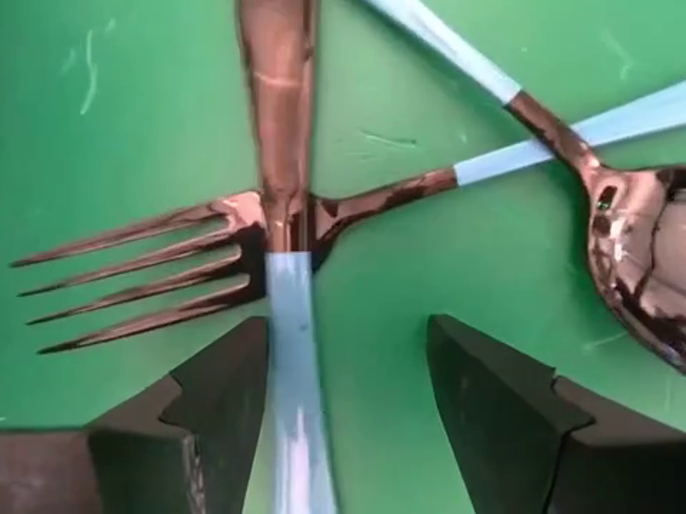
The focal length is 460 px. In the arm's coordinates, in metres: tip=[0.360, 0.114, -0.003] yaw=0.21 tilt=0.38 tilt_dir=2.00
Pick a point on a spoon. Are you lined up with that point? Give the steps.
Spoon: at (672, 271)
Where the gripper would land: (355, 342)
Error right in the image ≈ 0.062 m
Error up in the image ≈ 0.016 m
Image right, in the arm's axes = (cos(yaw), sin(yaw)) = (cos(0.21), sin(0.21)) = (0.978, 0.208)
Image up, in the arm's axes = (-sin(yaw), cos(yaw)) = (-0.208, 0.978)
Move = error right × image right + error up × image up = 0.062 × (0.978, 0.208) + 0.016 × (-0.208, 0.978) = (0.057, 0.029) m
Target = tip + move = (0.360, 0.114) + (0.057, 0.029) = (0.417, 0.143) m
Distance to move = √(0.057² + 0.029²) = 0.064 m
Lined up (within 0.02 m)? 0.064 ≥ 0.02, so no
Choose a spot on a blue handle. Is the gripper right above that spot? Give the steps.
Blue handle: at (296, 386)
Where the gripper would land: (355, 342)
Error right in the image ≈ -0.014 m
Error up in the image ≈ -0.009 m
Image right, in the arm's axes = (cos(yaw), sin(yaw)) = (cos(0.21), sin(0.21)) = (0.978, 0.208)
Image up, in the arm's axes = (-sin(yaw), cos(yaw)) = (-0.208, 0.978)
Move = error right × image right + error up × image up = -0.014 × (0.978, 0.208) + (-0.009) × (-0.208, 0.978) = (-0.012, -0.012) m
Target = tip + move = (0.360, 0.114) + (-0.012, -0.012) = (0.348, 0.102) m
Distance to move = √((-0.012)² + (-0.012)²) = 0.017 m
Lined up (within 0.02 m)? 0.017 < 0.02, so yes
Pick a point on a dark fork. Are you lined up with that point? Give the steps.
Dark fork: at (250, 217)
Where the gripper would land: (355, 342)
Error right in the image ≈ -0.024 m
Error up in the image ≈ 0.029 m
Image right, in the arm's axes = (cos(yaw), sin(yaw)) = (cos(0.21), sin(0.21)) = (0.978, 0.208)
Image up, in the arm's axes = (-sin(yaw), cos(yaw)) = (-0.208, 0.978)
Move = error right × image right + error up × image up = -0.024 × (0.978, 0.208) + 0.029 × (-0.208, 0.978) = (-0.030, 0.023) m
Target = tip + move = (0.360, 0.114) + (-0.030, 0.023) = (0.330, 0.137) m
Distance to move = √((-0.030)² + 0.023²) = 0.038 m
Lined up (within 0.02 m)? 0.038 ≥ 0.02, so no
